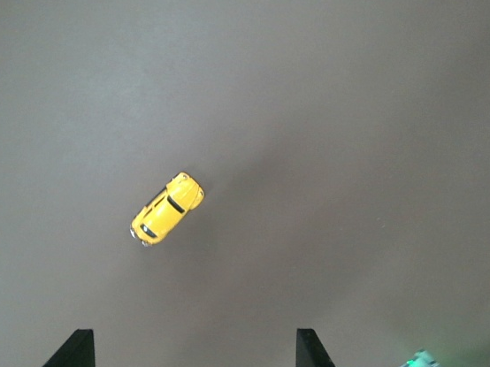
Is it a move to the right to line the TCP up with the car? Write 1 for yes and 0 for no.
0
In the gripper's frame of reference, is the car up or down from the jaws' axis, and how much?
up: 1.8 centimetres
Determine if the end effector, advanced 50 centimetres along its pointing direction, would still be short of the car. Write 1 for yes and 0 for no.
0
